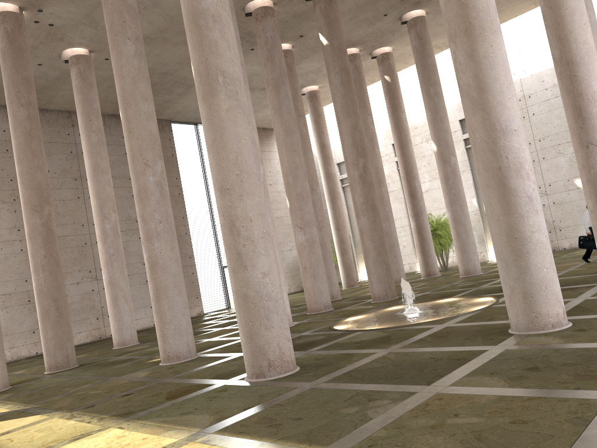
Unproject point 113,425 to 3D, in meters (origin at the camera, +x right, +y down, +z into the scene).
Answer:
(-2.42, 2.64, 6.77)

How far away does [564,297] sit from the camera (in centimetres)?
1028

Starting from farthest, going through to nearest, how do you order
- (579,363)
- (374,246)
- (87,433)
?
(374,246)
(87,433)
(579,363)

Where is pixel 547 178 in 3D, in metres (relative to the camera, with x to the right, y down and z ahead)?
(11.47, -2.08, 23.78)

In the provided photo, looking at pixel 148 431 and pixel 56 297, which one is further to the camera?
pixel 56 297

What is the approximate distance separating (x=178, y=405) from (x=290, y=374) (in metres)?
1.70

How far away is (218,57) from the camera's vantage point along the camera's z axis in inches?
323

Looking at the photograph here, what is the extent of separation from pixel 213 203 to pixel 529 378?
966 inches

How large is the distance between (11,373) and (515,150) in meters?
15.6

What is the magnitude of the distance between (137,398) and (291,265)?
78.3 feet

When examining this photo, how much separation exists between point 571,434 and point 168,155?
25.5 metres

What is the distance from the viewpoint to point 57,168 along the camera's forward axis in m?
22.9

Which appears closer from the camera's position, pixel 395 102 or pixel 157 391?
pixel 157 391

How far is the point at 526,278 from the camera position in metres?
7.53

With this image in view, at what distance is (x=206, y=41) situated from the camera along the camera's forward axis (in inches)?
324

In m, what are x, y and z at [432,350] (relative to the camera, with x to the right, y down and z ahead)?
(1.98, 1.87, 7.67)

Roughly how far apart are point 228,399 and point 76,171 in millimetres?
19449

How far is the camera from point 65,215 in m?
22.7

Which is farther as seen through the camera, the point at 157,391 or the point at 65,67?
the point at 65,67

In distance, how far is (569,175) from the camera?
23.1m

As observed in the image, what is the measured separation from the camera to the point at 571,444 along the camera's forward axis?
367cm

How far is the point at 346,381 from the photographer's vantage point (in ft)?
22.1

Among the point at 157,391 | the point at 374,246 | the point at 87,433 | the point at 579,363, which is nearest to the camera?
the point at 579,363
